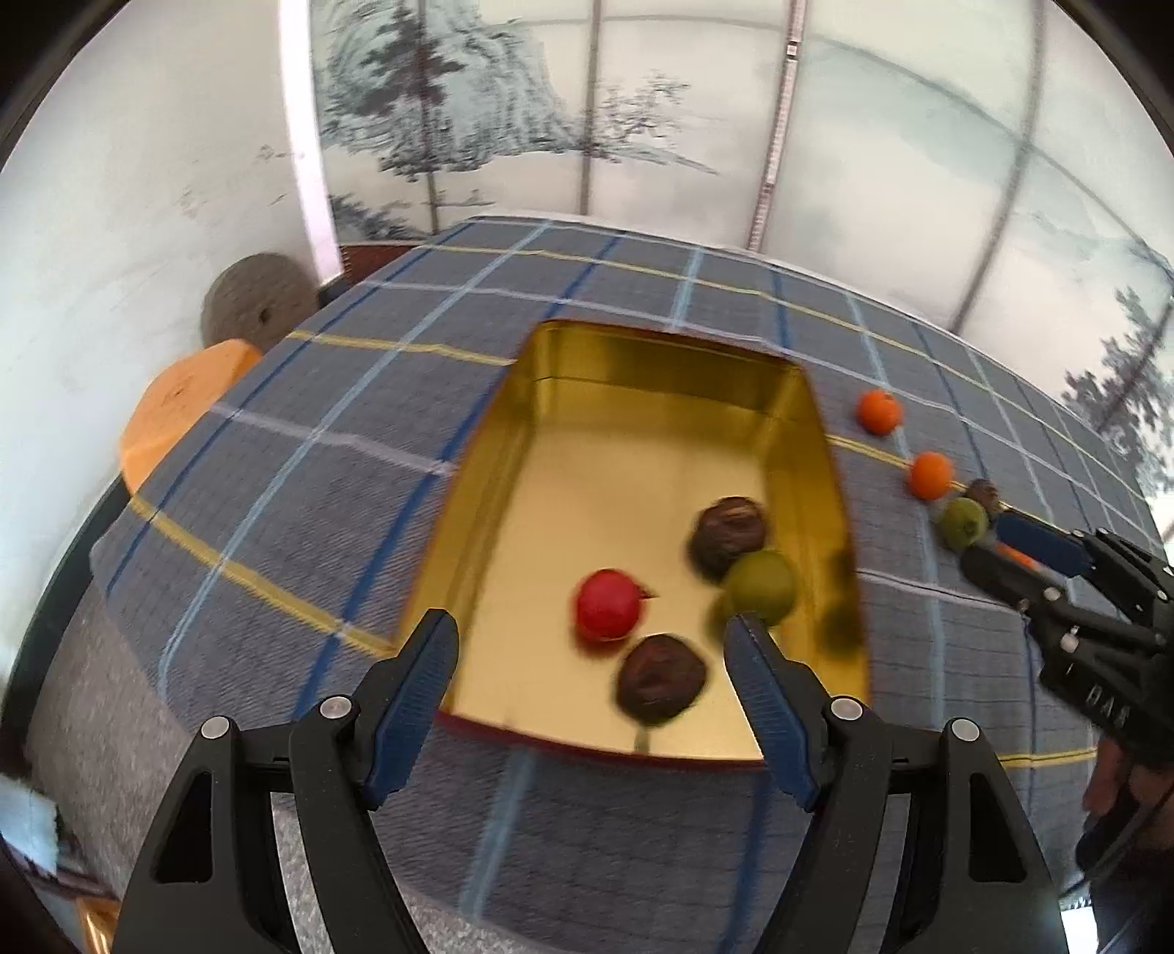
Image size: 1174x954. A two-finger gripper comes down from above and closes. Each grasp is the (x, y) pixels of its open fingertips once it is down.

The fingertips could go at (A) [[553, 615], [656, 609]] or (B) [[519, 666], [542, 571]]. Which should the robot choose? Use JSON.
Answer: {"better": "A", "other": "misses"}

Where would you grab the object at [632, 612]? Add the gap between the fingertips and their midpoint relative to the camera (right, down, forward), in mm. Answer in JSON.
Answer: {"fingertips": [[527, 607], [683, 619]], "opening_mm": 70, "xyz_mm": [8, 53, 195]}

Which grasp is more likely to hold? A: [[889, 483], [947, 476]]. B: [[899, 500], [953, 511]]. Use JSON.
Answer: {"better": "A", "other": "slips"}

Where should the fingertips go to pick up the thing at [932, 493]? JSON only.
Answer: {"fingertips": [[885, 467], [958, 496]]}

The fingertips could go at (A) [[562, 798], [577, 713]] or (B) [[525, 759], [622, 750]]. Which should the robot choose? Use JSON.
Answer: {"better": "A", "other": "too_narrow"}

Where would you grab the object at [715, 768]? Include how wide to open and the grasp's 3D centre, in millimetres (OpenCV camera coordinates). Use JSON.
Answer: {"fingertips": [[588, 793], [600, 727]], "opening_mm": 26, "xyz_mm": [2, 96, 144]}

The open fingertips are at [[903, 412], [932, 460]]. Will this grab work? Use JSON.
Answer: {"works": false, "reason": "misses"}

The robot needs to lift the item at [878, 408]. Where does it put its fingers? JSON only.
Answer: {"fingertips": [[852, 396], [883, 443]]}

